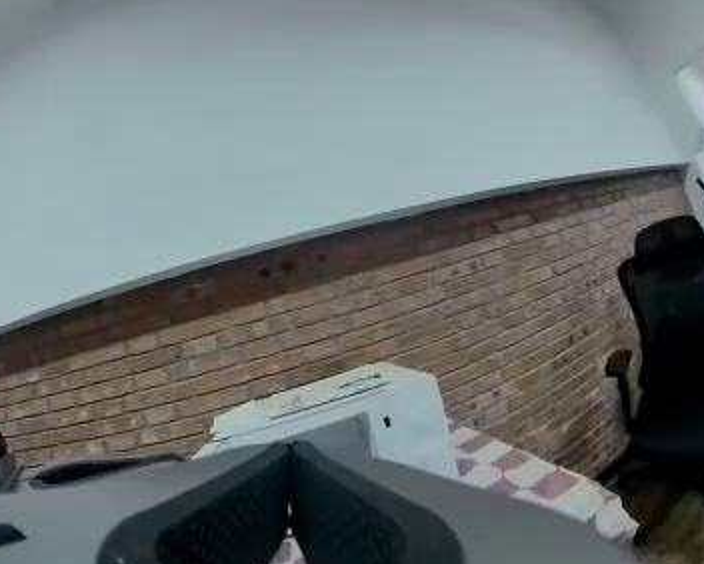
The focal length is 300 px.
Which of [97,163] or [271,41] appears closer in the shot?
[97,163]

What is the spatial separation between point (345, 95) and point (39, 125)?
1.140 meters

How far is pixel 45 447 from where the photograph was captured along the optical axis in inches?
25.44

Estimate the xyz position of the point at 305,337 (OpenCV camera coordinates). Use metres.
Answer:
(-0.146, 0.174, 0.934)

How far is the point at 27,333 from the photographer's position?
69.5 cm

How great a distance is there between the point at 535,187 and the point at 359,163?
29.72 inches

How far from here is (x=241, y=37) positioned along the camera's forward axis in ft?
3.033

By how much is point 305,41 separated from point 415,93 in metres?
0.457

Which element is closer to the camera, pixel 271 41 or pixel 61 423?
pixel 61 423

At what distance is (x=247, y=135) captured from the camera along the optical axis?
33.87 inches

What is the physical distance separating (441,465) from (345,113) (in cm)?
103.2

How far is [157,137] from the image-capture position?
79.2 cm

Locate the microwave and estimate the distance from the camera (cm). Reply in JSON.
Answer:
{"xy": [339, 399], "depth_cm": 57.5}

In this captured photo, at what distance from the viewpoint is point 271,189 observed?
0.848 m

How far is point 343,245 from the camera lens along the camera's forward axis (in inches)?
39.91

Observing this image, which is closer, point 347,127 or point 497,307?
point 347,127

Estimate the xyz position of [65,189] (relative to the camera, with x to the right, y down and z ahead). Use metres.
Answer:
(-0.901, -0.319, 0.692)

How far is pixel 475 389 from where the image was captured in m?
1.045
